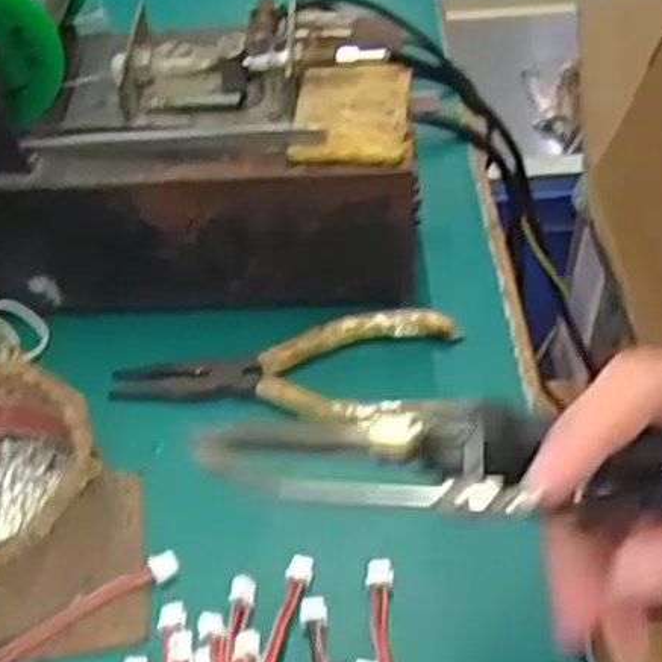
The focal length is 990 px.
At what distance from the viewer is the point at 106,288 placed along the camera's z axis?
39.3cm

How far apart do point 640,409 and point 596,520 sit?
2.9 cm

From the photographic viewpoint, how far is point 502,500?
240 mm

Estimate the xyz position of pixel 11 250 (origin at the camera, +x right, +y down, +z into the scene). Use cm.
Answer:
(-12.4, -3.1, 37.9)

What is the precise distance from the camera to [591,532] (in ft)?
0.799

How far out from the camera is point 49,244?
1.236 feet

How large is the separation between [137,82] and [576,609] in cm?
25.0

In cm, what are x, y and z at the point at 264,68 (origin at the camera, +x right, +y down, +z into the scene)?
(-2.6, -10.3, 38.2)

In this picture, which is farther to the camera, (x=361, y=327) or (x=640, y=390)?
(x=361, y=327)

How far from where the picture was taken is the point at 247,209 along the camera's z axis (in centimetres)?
36.4

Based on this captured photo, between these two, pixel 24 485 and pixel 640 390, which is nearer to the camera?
pixel 640 390

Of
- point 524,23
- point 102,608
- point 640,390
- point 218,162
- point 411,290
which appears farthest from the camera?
point 524,23

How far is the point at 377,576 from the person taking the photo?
314mm

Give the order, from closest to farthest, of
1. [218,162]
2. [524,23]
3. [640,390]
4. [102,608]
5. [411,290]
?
[640,390] < [102,608] < [218,162] < [411,290] < [524,23]

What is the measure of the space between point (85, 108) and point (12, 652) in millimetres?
206

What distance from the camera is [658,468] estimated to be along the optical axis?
0.242 metres

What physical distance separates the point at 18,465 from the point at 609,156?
2.124 feet

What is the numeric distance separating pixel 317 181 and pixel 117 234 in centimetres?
8.0

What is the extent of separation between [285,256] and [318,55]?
81mm

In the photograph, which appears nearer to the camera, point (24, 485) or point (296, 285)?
point (24, 485)

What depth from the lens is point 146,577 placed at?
0.316m

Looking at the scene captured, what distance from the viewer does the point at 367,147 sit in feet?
1.160

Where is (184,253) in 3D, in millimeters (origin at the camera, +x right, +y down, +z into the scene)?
(-57, -30, 380)
